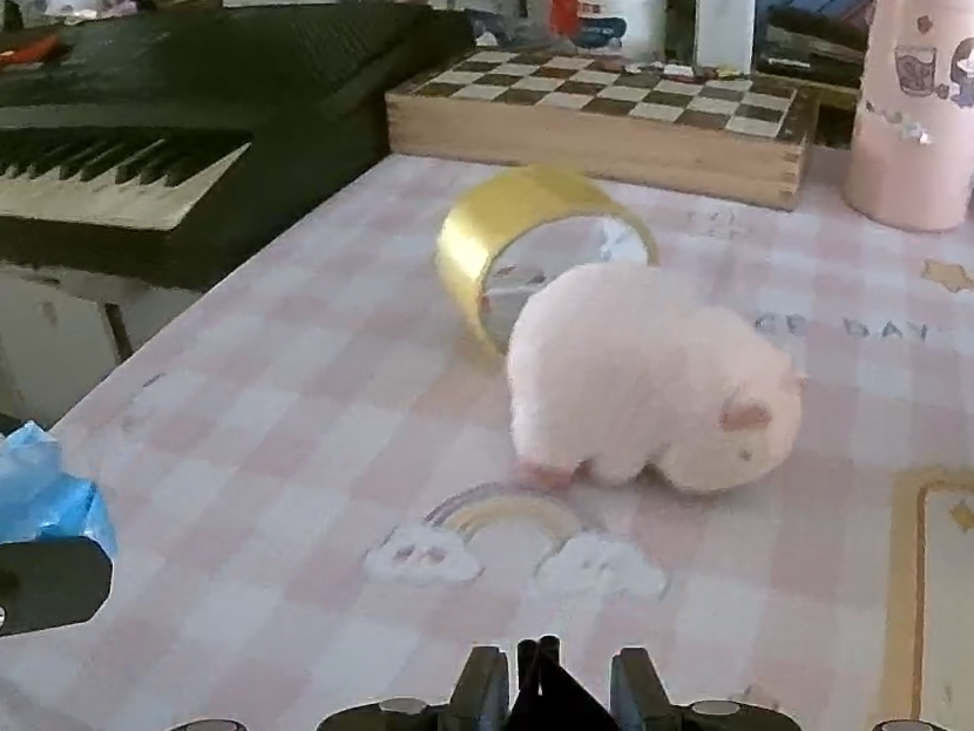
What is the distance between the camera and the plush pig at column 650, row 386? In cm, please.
Somewhere near 29.7 centimetres.
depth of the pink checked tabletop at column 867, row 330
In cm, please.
Roughly 41.9 centimetres.
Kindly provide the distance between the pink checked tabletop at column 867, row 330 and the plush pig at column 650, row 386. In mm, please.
They're about 180 millimetres apart.
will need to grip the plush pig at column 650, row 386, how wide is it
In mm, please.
About 106 millimetres across.
